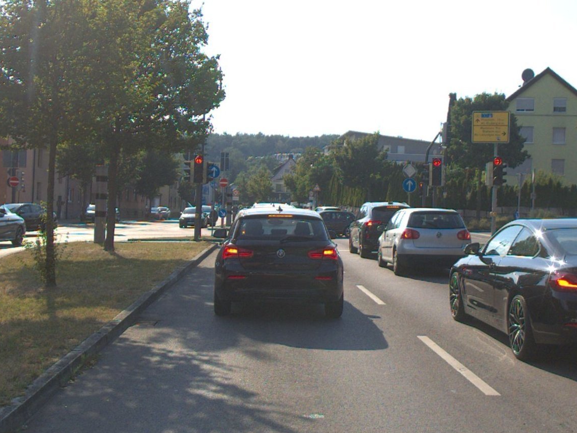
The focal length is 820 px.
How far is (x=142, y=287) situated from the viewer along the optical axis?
13.3 m

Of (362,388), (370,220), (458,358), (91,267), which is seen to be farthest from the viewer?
(370,220)

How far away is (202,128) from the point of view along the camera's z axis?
22.6 meters

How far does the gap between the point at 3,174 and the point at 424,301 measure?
173 feet

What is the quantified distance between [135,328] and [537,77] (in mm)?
71425

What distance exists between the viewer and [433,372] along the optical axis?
7642 mm

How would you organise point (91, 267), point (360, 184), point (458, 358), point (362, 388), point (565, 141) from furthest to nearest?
point (565, 141) > point (360, 184) > point (91, 267) > point (458, 358) > point (362, 388)

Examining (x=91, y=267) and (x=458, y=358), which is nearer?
(x=458, y=358)

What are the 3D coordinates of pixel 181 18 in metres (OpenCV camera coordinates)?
(-2.86, -5.05, 21.81)

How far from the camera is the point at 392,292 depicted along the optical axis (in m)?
14.5

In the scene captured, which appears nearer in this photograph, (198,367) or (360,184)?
(198,367)

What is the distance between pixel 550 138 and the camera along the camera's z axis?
75263 millimetres

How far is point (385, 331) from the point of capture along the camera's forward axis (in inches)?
394

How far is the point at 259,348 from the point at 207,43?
16.2m

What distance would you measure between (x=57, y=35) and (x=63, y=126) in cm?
127

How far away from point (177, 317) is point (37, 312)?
72.7 inches

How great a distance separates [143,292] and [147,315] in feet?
5.36

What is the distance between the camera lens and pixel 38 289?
41.2ft

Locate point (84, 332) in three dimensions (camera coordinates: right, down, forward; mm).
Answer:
(-2165, 1171, 8681)

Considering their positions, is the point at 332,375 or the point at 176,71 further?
the point at 176,71

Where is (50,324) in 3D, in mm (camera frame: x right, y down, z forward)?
(-2629, 1136, 9031)

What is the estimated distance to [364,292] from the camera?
14.5m

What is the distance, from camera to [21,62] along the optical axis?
447 inches
